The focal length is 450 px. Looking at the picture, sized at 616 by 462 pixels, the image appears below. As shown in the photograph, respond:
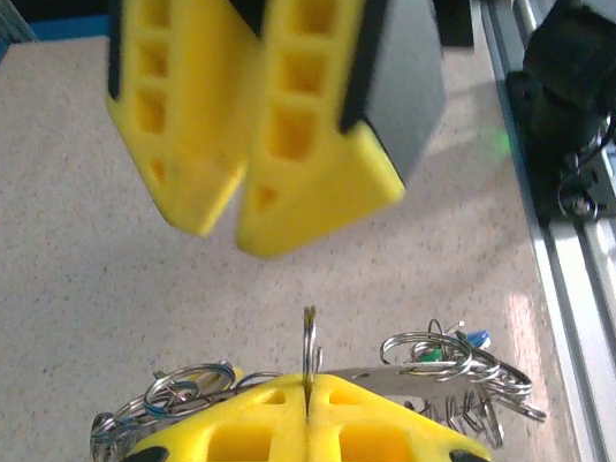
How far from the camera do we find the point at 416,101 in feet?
0.309

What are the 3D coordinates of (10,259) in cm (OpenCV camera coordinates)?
(-32.4, 3.1, 48.0)

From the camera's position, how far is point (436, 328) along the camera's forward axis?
1.254 feet

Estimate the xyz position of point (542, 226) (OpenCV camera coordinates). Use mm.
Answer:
(219, -4, 418)

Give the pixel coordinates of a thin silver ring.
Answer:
(310, 332)

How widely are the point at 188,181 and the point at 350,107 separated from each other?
47 millimetres

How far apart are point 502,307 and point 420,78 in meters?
0.340

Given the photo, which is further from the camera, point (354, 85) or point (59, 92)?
point (59, 92)

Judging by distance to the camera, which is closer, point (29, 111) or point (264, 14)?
point (264, 14)

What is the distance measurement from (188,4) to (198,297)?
35.8 centimetres

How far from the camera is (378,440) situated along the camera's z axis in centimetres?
7.0

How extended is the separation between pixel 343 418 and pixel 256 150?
52mm

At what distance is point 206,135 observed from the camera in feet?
0.361

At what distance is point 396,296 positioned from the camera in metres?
0.402

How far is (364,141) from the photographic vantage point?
7.9 cm

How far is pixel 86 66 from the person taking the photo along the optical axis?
2.100 feet

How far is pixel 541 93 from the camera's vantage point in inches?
16.29

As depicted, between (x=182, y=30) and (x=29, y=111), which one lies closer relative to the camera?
(x=182, y=30)
